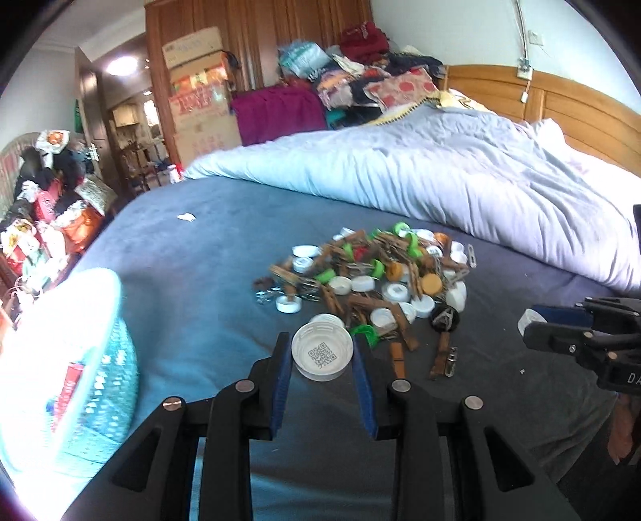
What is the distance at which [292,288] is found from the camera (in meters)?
0.328

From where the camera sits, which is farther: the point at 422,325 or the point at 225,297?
the point at 225,297

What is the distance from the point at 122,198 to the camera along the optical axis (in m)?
1.781

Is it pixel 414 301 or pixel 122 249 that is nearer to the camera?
pixel 414 301

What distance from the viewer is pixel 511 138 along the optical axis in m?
0.538

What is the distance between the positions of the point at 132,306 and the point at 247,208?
0.387m

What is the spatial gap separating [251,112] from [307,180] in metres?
1.116

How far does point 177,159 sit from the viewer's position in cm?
138.6

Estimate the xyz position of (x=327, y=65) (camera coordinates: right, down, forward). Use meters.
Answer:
(0.050, -1.516, 1.292)

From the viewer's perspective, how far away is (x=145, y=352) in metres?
0.270

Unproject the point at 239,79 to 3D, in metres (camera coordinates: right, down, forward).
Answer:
(-0.643, -1.539, 1.394)

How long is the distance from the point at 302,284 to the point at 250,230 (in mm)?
250

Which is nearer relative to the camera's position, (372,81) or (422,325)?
(422,325)

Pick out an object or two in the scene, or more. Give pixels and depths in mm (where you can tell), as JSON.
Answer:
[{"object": "teal basket", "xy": [80, 381]}, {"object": "QR-marked white cap", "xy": [323, 353], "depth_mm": 110}]

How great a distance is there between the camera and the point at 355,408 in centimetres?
20.9

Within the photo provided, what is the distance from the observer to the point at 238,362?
259 millimetres

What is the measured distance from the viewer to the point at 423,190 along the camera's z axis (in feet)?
1.423

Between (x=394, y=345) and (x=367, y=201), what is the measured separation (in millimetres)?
371
